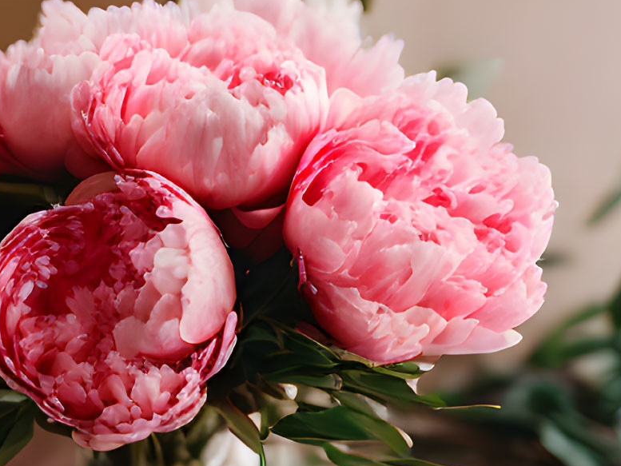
Does a 13 cm opening suffice to grasp the pink peony flower at (419, 225) across its width? Yes or no?
Yes
Where along the depth axis is the pink peony bouquet at (182, 214), counting from the camera? Report lengths in centimeters. A rough figure will do. Digits only.
65
